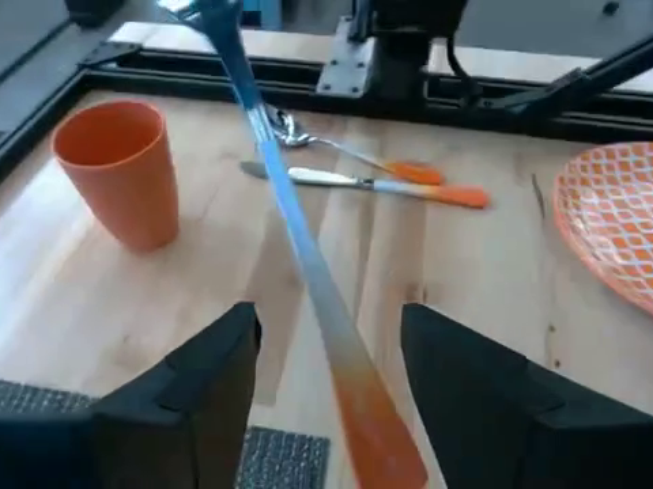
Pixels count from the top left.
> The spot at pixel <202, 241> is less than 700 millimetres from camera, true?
Yes
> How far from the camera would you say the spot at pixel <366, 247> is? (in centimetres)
About 37.0 centimetres
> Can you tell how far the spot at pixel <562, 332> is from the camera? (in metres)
About 0.322 metres
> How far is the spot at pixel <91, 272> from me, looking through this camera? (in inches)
About 13.5 inches
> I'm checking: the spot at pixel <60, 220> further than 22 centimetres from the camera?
Yes
